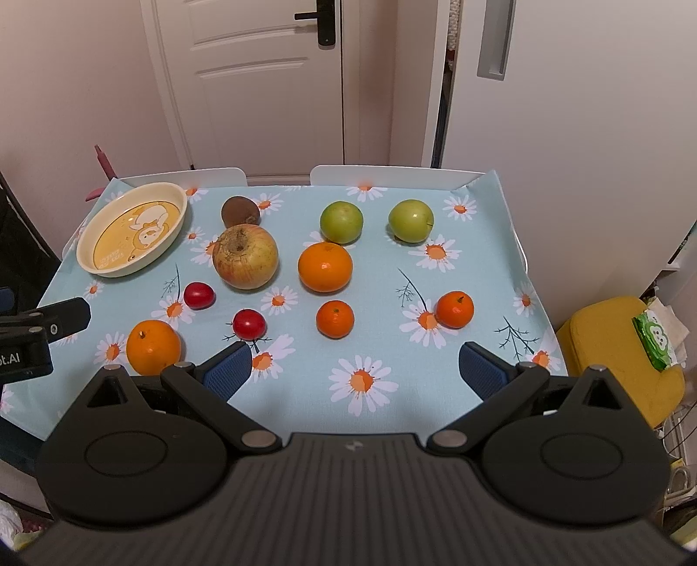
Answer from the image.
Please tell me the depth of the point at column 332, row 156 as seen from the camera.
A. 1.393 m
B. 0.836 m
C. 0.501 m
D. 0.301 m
A

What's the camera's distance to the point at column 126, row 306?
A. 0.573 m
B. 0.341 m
B

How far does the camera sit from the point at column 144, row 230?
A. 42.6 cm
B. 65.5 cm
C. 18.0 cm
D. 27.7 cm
A

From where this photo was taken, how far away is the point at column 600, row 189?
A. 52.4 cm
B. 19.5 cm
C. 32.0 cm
A

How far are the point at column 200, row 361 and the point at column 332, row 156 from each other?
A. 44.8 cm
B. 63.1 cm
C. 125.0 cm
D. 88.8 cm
C

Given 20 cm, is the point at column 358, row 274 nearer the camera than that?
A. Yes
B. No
B

